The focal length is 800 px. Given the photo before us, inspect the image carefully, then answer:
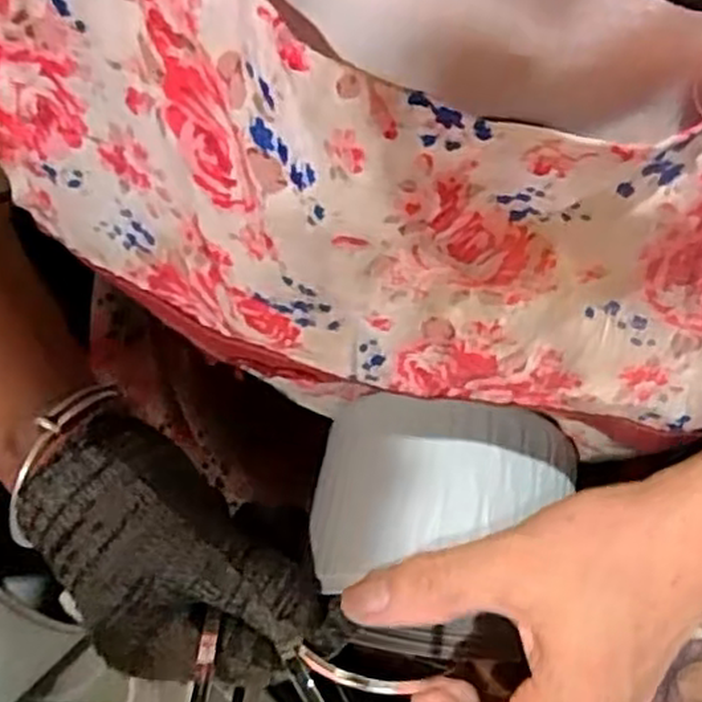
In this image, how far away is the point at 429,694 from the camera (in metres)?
0.274

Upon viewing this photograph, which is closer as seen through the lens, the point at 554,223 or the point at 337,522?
the point at 554,223

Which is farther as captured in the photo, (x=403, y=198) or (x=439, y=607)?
(x=439, y=607)

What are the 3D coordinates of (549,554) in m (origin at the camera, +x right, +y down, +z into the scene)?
(0.061, 0.063, 0.236)

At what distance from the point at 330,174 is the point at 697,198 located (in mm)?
79

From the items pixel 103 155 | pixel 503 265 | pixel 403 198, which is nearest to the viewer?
pixel 403 198

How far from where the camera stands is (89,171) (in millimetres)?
238

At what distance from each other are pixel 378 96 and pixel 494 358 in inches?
3.73

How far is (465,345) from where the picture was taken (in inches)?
9.15

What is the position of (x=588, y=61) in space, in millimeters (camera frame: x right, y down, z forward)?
(50, -59, 173)

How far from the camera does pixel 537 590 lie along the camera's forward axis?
0.233 metres

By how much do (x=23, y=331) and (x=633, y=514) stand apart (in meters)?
0.224

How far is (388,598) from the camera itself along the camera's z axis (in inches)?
9.59

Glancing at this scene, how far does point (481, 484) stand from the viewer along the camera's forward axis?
27.5 centimetres

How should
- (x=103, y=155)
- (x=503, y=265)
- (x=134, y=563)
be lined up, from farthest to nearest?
1. (x=134, y=563)
2. (x=103, y=155)
3. (x=503, y=265)

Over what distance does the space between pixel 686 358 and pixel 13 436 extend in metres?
0.219

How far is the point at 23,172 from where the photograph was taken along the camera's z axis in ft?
0.838

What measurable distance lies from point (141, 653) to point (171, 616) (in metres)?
0.015

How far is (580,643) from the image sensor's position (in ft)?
0.739

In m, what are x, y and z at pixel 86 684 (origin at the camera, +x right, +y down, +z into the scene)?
(-0.185, 0.239, 0.575)

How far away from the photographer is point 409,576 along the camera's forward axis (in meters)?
0.245

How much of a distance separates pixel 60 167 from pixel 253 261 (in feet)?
0.207

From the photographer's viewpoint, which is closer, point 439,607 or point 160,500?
point 439,607
